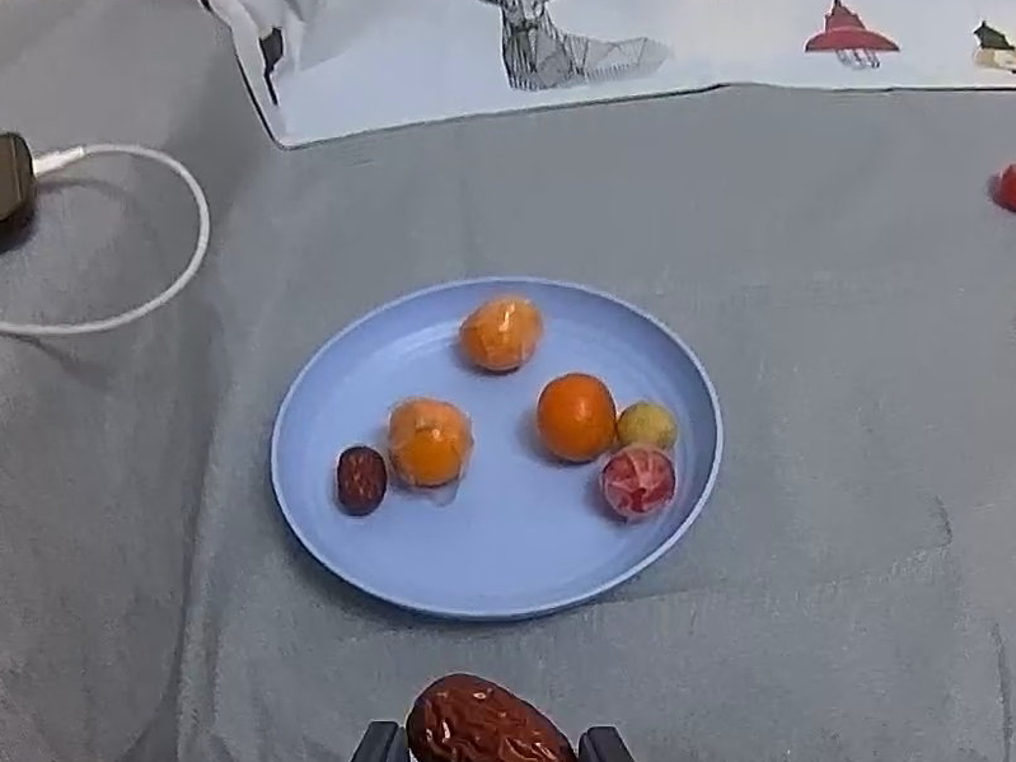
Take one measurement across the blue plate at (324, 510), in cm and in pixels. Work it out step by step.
Real size ≈ 20.5 cm
Edges: (268, 450), (726, 450)
Size in the image = 726 - 268 = 458 px
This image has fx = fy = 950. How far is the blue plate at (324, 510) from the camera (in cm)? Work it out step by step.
Depth = focal length * real size / size in the image = 950 * 20.5 / 458 = 42.5 cm
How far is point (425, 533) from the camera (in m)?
0.414
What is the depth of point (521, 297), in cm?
46.6
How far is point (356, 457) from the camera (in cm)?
41.9
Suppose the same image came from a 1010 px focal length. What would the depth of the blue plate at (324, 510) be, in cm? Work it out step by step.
Depth = focal length * real size / size in the image = 1010 * 20.5 / 458 = 45.2 cm
